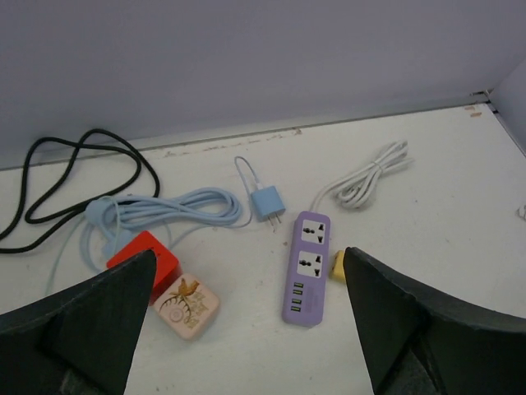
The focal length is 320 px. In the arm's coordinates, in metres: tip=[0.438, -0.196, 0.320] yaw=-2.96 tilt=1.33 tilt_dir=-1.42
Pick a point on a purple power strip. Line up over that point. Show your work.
Purple power strip: pixel (309, 265)
Where the gripper would land: (233, 329)
Gap right in the image ≈ 0.101 m
Gap up in the image ≈ 0.082 m
Image right, in the arm's axes = (cos(yaw), sin(yaw)) = (cos(-2.96), sin(-2.96)) = (-0.984, -0.181)
Image up, in the arm's axes = (-sin(yaw), cos(yaw)) = (0.181, -0.984)
Move = gap right * image right + gap up * image up = 0.101 * (-0.984, -0.181) + 0.082 * (0.181, -0.984) = (-0.085, -0.099) m
New position = tip + move = (0.438, -0.196) + (-0.085, -0.099) = (0.353, -0.295) m
Length of the move = sqrt((-0.085)^2 + (-0.099)^2) = 0.130 m
Lined up before moving (within 0.02 m)? 0.130 >= 0.02, so no
